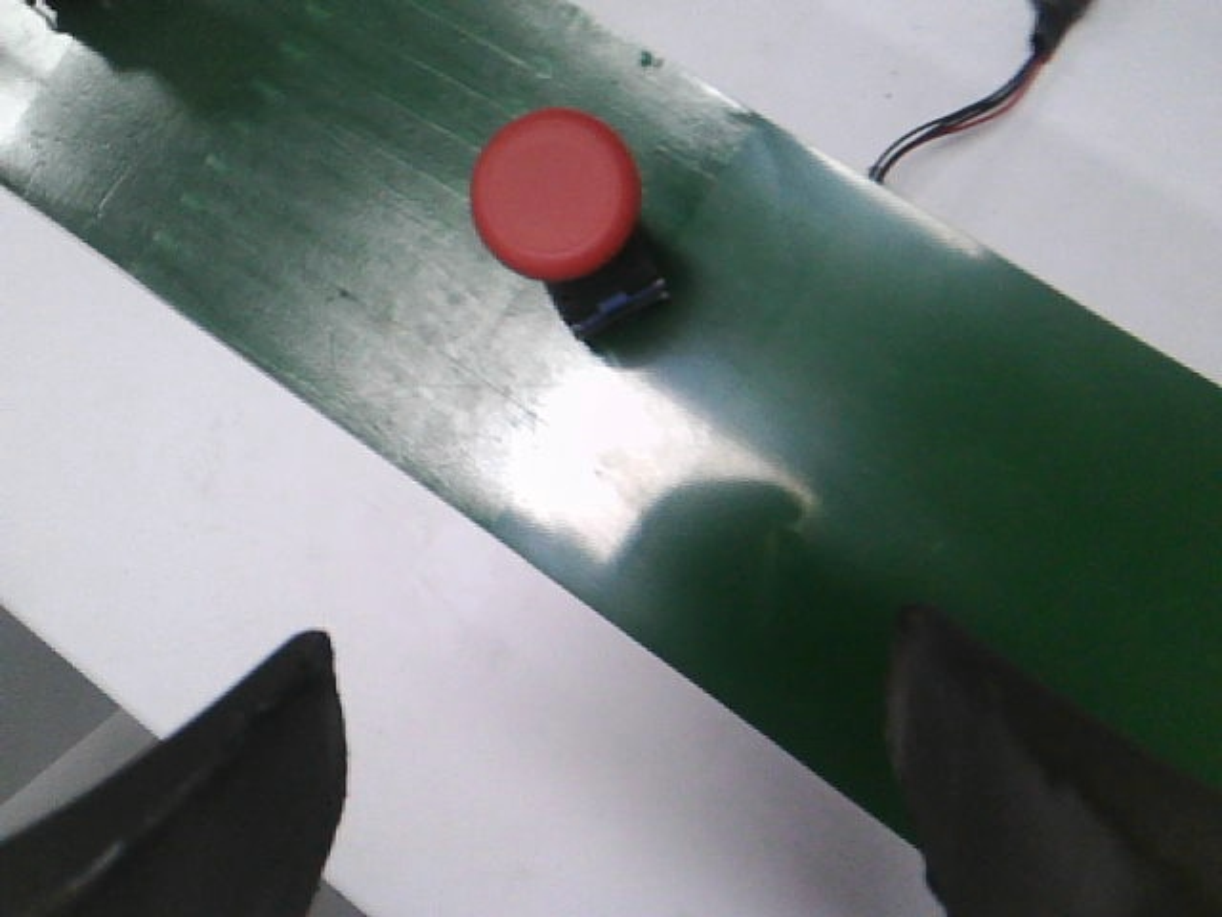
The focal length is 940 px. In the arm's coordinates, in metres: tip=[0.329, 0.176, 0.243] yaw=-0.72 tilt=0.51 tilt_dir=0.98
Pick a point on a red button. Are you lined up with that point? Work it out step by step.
Red button: pixel (558, 180)
Where the gripper would land: (665, 627)
Offset right in the image ≈ -0.015 m
Offset up in the image ≈ 0.093 m
Image right, in the arm's axes = (cos(yaw), sin(yaw)) = (cos(-0.72), sin(-0.72)) = (0.752, -0.659)
Image up, in the arm's axes = (-sin(yaw), cos(yaw)) = (0.659, 0.752)
Move = offset right * image right + offset up * image up = -0.015 * (0.752, -0.659) + 0.093 * (0.659, 0.752) = (0.050, 0.080) m
New position = tip + move = (0.329, 0.176) + (0.050, 0.080) = (0.379, 0.256) m
Distance to move = sqrt(0.050^2 + 0.080^2) = 0.094 m
Lined up (within 0.02 m)? 0.094 >= 0.02, so no
